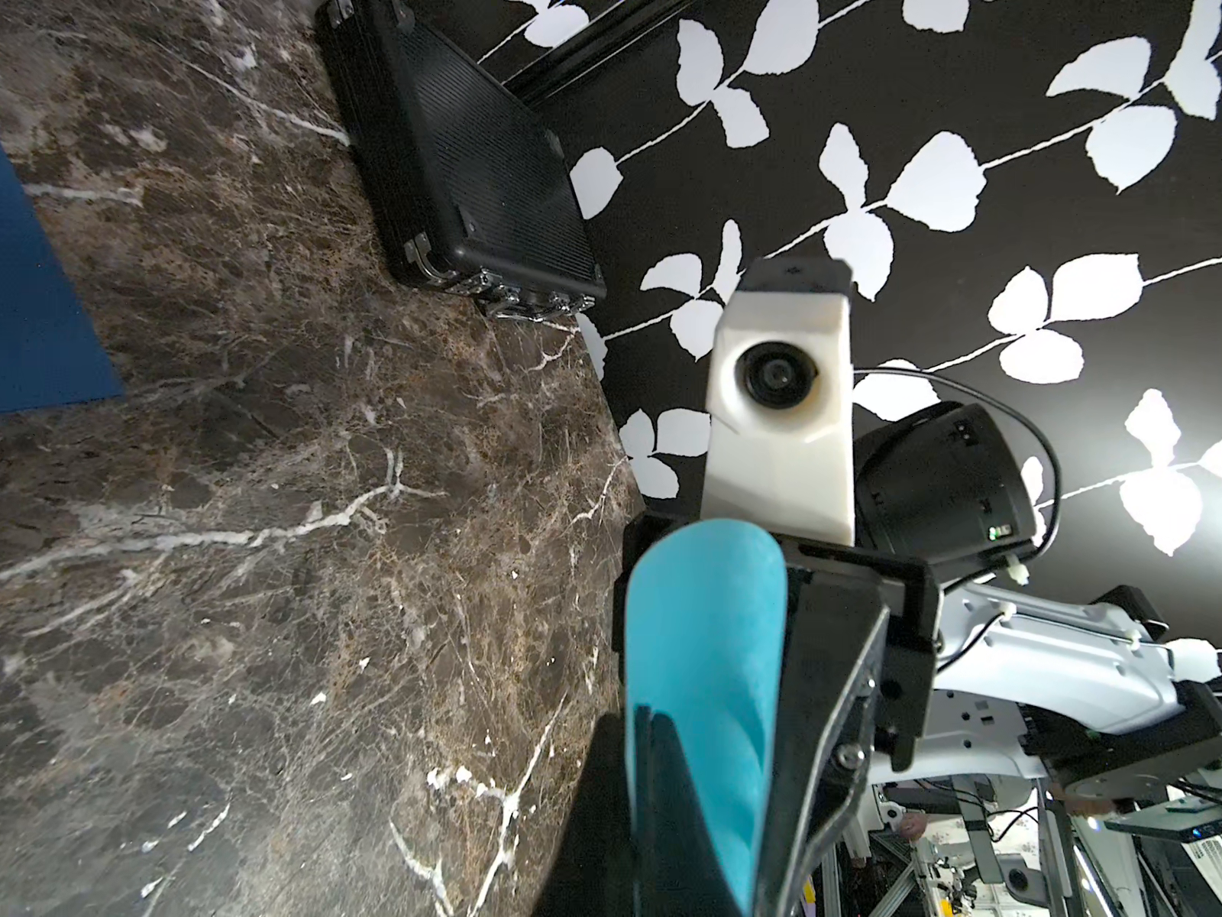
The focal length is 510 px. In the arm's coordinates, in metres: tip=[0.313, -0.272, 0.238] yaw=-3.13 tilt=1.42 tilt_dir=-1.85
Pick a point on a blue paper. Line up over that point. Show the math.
Blue paper: at (47, 371)
Going straight down, the gripper lands at: (61, 844)
Gap right in the image ≈ -0.093 m
Gap up in the image ≈ 0.128 m
Image right, in the arm's axes = (cos(yaw), sin(yaw)) = (cos(-3.13), sin(-3.13)) = (-1.000, -0.012)
Image up, in the arm's axes = (-sin(yaw), cos(yaw)) = (0.012, -1.000)
Move = gap right × image right + gap up × image up = -0.093 × (-1.000, -0.012) + 0.128 × (0.012, -1.000) = (0.095, -0.127) m
Target = tip + move = (0.313, -0.272) + (0.095, -0.127) = (0.408, -0.399) m
Length of the move = √(0.095² + (-0.127)²) = 0.159 m
Lined up before the move (within 0.02 m)? 0.159 ≥ 0.02, so no
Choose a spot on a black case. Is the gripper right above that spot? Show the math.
Black case: at (460, 160)
Going straight down, the gripper lands at: (61, 844)
Gap right in the image ≈ -0.032 m, ignoring height (the point only appears right of the landing spot because of the viewpoint)
Gap up in the image ≈ 0.403 m
Image right, in the arm's axes = (cos(yaw), sin(yaw)) = (cos(-3.13), sin(-3.13)) = (-1.000, -0.012)
Image up, in the arm's axes = (-sin(yaw), cos(yaw)) = (0.012, -1.000)
Move = gap right × image right + gap up × image up = -0.032 × (-1.000, -0.012) + 0.403 × (0.012, -1.000) = (0.037, -0.403) m
Target = tip + move = (0.313, -0.272) + (0.037, -0.403) = (0.350, -0.675) m
Length of the move = √(0.037² + (-0.403)²) = 0.405 m
Lined up (within 0.02 m)? 0.405 ≥ 0.02, so no
